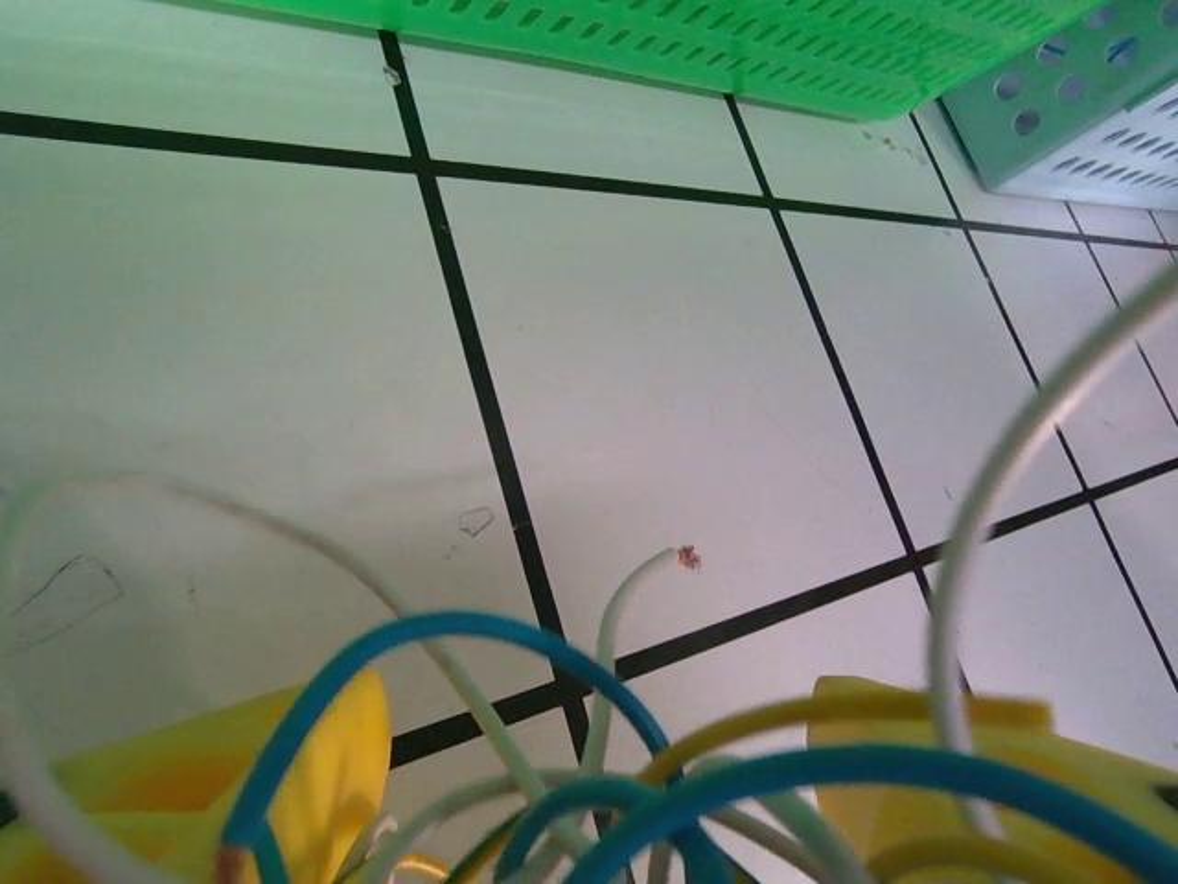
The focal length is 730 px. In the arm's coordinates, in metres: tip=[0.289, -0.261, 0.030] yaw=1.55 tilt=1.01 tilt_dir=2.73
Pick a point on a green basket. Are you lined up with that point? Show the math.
Green basket: pixel (856, 59)
Spot straight below the gripper: (518, 723)
Gap right in the picture ≈ 0.071 m
Gap up in the picture ≈ 0.161 m
Picture right, in the arm's axes = (cos(yaw), sin(yaw)) = (cos(1.55), sin(1.55)) = (0.021, 1.000)
Picture up, in the arm's axes = (-sin(yaw), cos(yaw)) = (-1.000, 0.021)
Move = gap right × picture right + gap up × picture up = 0.071 × (0.021, 1.000) + 0.161 × (-1.000, 0.021) = (-0.160, 0.074) m
Goal = tip + move = (0.289, -0.261) + (-0.160, 0.074) = (0.129, -0.187) m
Distance to move = √((-0.160)² + 0.074²) = 0.176 m
Lined up (within 0.02 m)? 0.176 ≥ 0.02, so no
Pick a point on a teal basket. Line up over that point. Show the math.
Teal basket: pixel (1107, 65)
Spot straight below the gripper: (518, 723)
Gap right in the picture ≈ 0.168 m
Gap up in the picture ≈ 0.199 m
Picture right, in the arm's axes = (cos(yaw), sin(yaw)) = (cos(1.55), sin(1.55)) = (0.021, 1.000)
Picture up, in the arm's axes = (-sin(yaw), cos(yaw)) = (-1.000, 0.021)
Move = gap right × picture right + gap up × picture up = 0.168 × (0.021, 1.000) + 0.199 × (-1.000, 0.021) = (-0.195, 0.172) m
Goal = tip + move = (0.289, -0.261) + (-0.195, 0.172) = (0.094, -0.089) m
Distance to move = √((-0.195)² + 0.172²) = 0.260 m
Lined up to begin with (within 0.02 m)? 0.260 ≥ 0.02, so no
